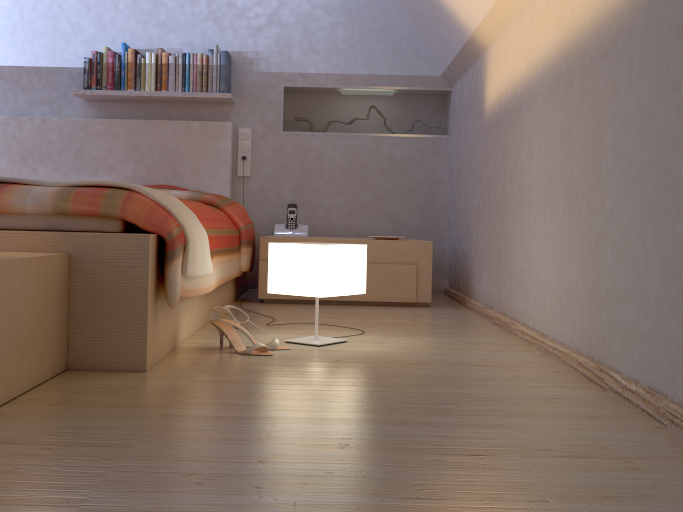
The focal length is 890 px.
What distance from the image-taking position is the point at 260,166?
5.32 metres

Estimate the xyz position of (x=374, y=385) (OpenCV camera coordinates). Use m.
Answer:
(0.08, 0.32, 2.21)

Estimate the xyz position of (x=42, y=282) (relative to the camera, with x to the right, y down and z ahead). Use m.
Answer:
(-0.71, 0.06, 2.09)

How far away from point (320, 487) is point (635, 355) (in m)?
1.04

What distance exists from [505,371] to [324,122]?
11.1ft

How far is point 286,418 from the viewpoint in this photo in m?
1.81

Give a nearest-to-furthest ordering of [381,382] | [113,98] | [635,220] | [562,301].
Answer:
1. [635,220]
2. [381,382]
3. [562,301]
4. [113,98]

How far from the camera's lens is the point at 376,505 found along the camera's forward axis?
126 centimetres

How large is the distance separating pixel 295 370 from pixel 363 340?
70 centimetres

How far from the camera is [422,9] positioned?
453 centimetres

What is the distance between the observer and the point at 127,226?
249 centimetres

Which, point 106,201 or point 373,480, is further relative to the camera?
point 106,201

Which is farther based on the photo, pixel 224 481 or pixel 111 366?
pixel 111 366

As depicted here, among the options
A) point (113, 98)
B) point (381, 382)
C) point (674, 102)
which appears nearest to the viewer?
point (674, 102)

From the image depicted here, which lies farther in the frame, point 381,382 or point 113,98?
point 113,98

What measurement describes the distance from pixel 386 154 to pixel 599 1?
9.70 feet

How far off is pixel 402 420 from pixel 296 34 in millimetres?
3874

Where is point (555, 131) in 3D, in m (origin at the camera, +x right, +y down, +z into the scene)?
(0.69, -0.40, 2.85)

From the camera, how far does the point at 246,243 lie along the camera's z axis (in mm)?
4252

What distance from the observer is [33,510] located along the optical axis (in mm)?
1199

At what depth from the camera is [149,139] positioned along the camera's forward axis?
17.1 ft

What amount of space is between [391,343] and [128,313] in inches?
40.1

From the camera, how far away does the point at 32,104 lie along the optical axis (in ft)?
17.3
